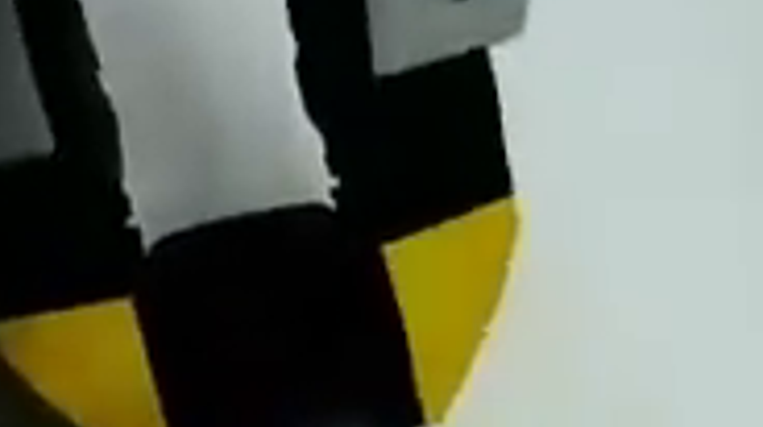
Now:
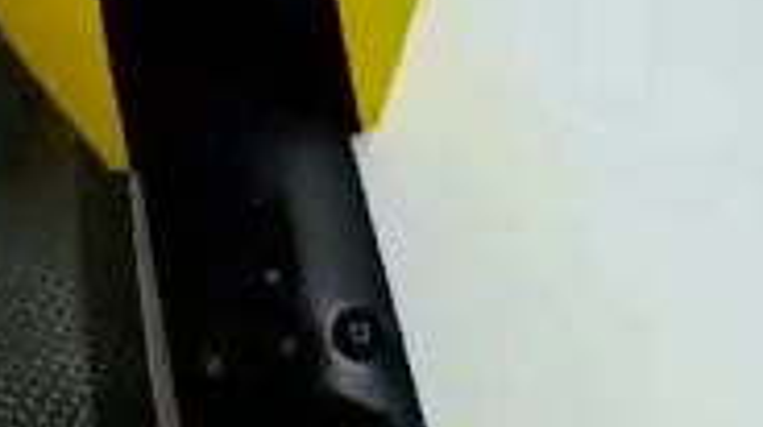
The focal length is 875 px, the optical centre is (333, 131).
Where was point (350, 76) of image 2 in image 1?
[415, 386]
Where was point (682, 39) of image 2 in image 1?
[727, 257]
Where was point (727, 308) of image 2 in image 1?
out of view
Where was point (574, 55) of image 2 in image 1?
[624, 293]
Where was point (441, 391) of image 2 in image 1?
out of view
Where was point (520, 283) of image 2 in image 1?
out of view
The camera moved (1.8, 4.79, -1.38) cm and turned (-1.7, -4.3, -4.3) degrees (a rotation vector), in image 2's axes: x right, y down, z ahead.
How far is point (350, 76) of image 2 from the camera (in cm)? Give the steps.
Match in image 1: (415, 386)
Lens distortion: too large to triangulate
Depth by eye: about 15.2 cm
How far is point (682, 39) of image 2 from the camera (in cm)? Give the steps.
Match in image 1: (727, 257)
Lens distortion: too large to triangulate
Depth by eye: about 17.6 cm
